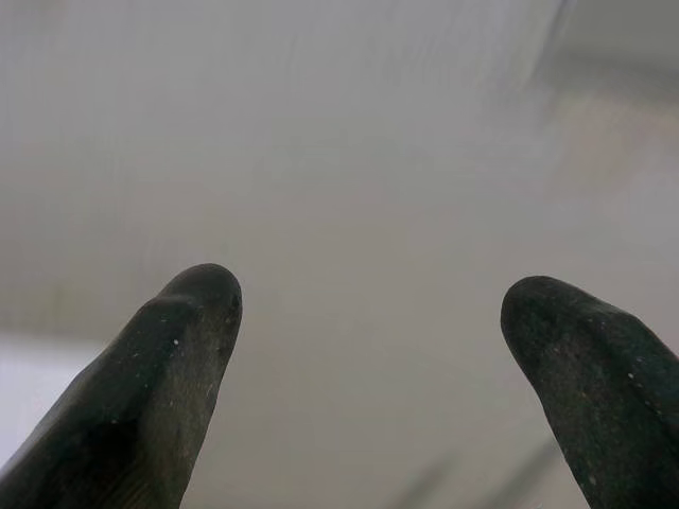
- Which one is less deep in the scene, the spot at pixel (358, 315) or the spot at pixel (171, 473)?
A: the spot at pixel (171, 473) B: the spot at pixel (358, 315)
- A: the spot at pixel (171, 473)
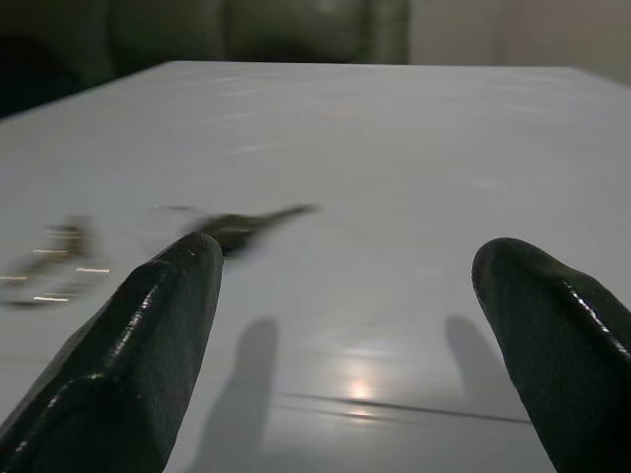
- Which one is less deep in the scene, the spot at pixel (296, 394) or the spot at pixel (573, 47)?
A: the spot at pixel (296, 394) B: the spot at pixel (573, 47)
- A: the spot at pixel (296, 394)
